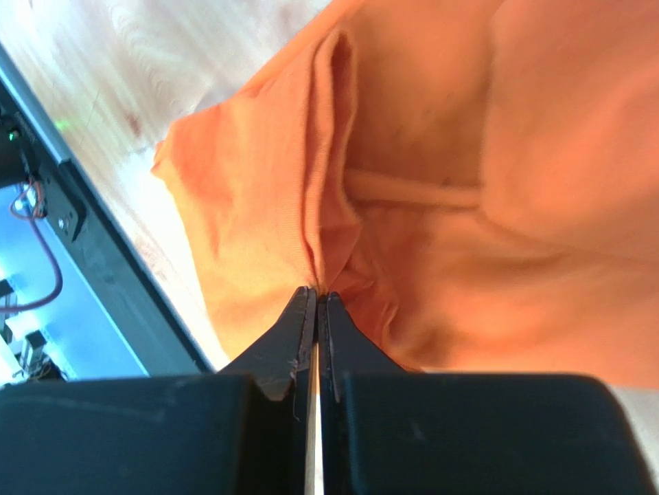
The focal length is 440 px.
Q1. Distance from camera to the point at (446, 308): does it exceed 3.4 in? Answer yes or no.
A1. yes

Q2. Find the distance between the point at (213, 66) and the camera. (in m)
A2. 0.230 m

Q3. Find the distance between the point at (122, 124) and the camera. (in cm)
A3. 31.2 cm

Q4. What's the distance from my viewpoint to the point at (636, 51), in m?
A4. 0.118 m

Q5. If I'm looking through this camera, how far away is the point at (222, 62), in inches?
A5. 8.8 in

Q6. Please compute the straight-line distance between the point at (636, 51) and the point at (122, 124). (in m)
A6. 0.303 m

